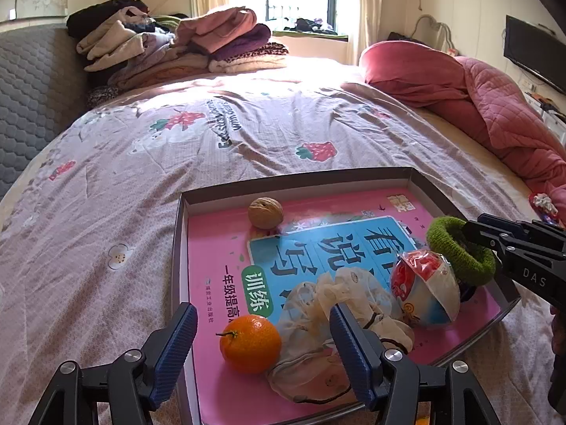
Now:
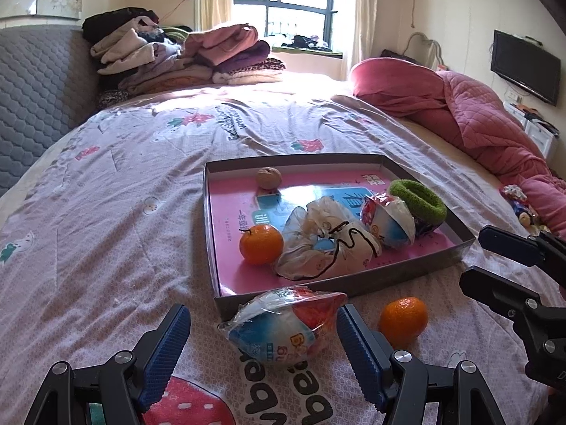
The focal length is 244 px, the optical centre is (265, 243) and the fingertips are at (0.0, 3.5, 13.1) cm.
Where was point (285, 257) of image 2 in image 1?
[283, 370]
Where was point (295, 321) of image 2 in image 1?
out of view
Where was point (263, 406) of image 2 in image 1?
out of view
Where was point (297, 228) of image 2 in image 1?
[302, 320]
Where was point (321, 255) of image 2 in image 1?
[332, 369]
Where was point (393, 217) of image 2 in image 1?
[437, 296]
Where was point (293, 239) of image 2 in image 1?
[294, 338]
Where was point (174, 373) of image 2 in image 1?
out of view
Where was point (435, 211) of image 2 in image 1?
[485, 271]
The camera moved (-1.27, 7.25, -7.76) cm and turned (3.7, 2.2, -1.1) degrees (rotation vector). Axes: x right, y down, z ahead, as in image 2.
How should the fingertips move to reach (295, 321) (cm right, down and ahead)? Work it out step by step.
In image 1: out of view, so can't triangulate
Depth: about 13.5 cm
Right of the camera: about 1.7 cm
Down from the camera: about 4.5 cm
Offset = (right, down, depth) - fingertips = (1.7, 4.5, 13.5) - (0.0, 3.5, 13.1) = (1.7, 1.0, 0.4) cm
If I closed now, would that point be between the fingertips? maybe
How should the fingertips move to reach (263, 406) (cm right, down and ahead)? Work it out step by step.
In image 1: out of view, so can't triangulate
Depth: about 13.5 cm
Right of the camera: about -0.1 cm
Down from the camera: about 10.8 cm
Offset = (right, down, depth) - fingertips = (-0.1, 10.8, 13.5) - (0.0, 3.5, 13.1) = (-0.1, 7.3, 0.4) cm
If I closed now, would that point be between the fingertips? no
